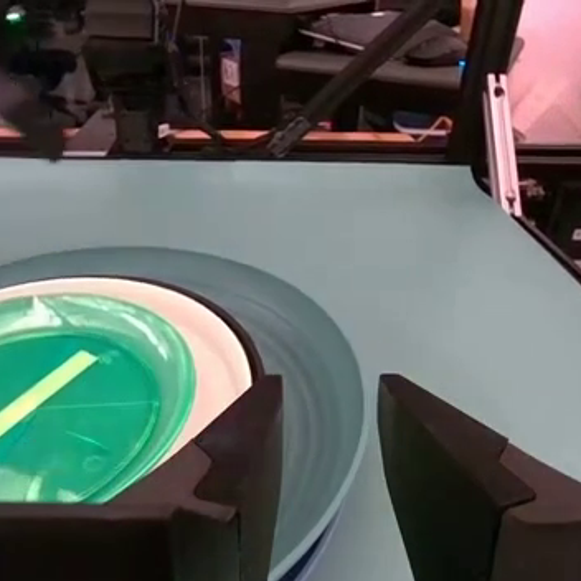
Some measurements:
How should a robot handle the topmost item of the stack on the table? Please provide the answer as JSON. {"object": "topmost plate", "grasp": "pinch the rim gently", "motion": "lift slowly and keep it level", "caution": "avoid disturbing the items beneath it"}
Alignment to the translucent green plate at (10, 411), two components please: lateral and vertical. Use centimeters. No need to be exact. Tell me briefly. Go 13 cm left and 7 cm down.
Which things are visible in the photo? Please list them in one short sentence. The photo shows a stack of round dishes on a pale blue-grey table, two dark gripper fingers, and a cluttered background with a metal frame.
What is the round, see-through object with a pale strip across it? A translucent green plate.
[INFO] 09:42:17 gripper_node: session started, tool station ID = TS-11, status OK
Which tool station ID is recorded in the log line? TS-11
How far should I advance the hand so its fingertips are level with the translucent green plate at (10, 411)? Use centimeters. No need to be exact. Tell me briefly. The translucent green plate at (10, 411) is 11 cm ahead.
